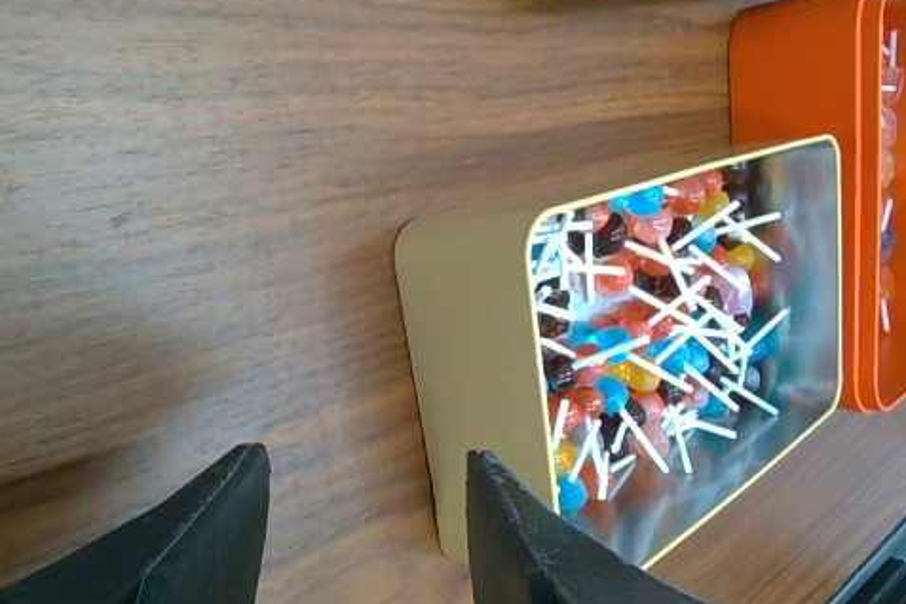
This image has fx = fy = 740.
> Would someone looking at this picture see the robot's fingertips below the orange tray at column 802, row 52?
yes
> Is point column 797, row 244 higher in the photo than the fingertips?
yes
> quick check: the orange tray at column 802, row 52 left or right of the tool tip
right
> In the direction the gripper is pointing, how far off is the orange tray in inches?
8.2
